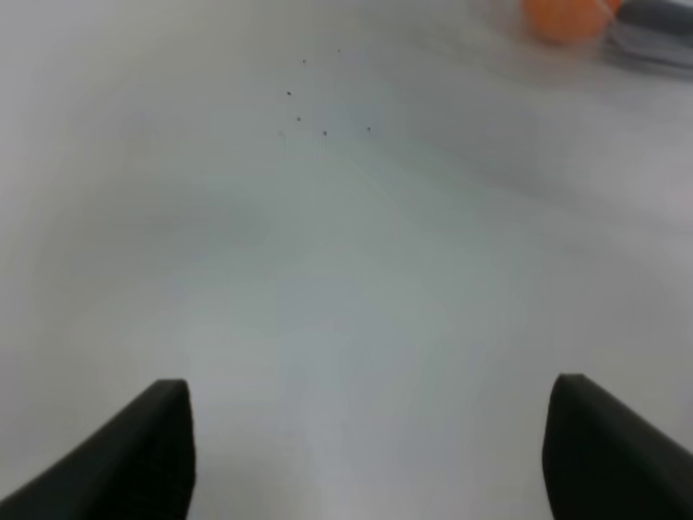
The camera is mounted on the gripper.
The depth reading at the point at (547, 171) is 19.4 inches.
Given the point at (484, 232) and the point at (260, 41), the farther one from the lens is the point at (260, 41).
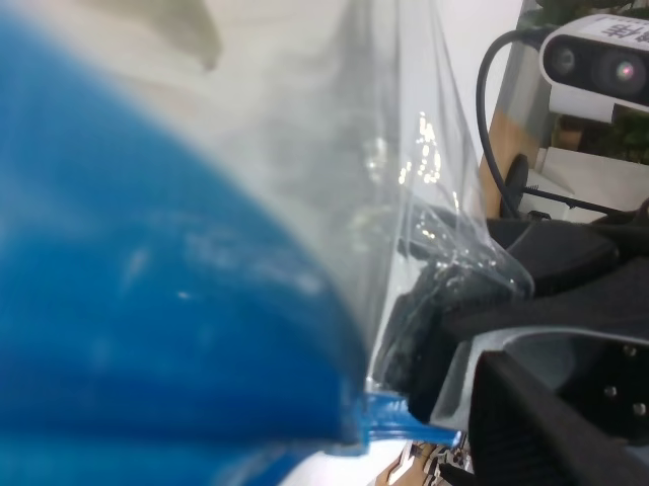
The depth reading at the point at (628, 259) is 6.4 inches.
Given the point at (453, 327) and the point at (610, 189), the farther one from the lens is the point at (610, 189).
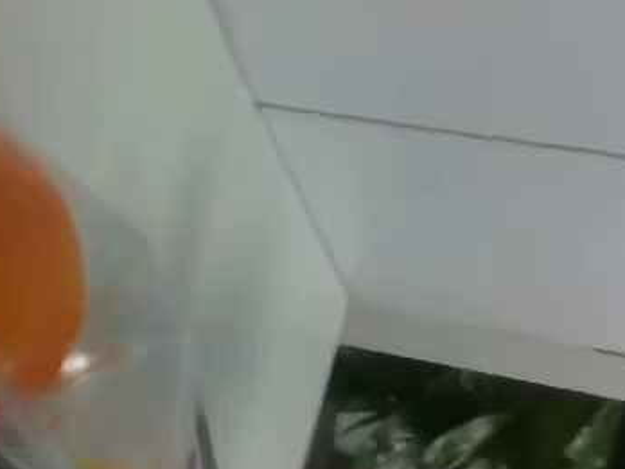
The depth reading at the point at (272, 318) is 24.1 inches.
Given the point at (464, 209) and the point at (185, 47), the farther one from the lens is the point at (464, 209).
